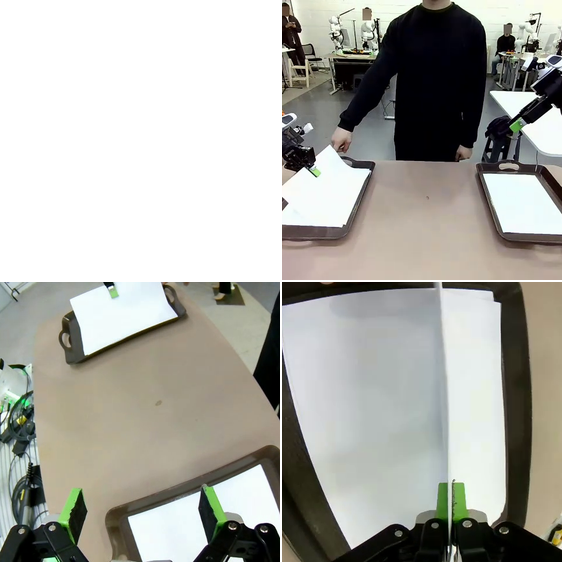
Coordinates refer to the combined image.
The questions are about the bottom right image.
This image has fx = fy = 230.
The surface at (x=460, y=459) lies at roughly 10 inches from the camera.
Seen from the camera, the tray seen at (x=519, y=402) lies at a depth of 10 inches.
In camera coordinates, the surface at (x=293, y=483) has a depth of 6 inches.
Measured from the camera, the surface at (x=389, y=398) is 8 inches away.
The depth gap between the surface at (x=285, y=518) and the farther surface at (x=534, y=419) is 7 inches.
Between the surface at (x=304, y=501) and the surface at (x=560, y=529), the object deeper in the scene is the surface at (x=560, y=529).
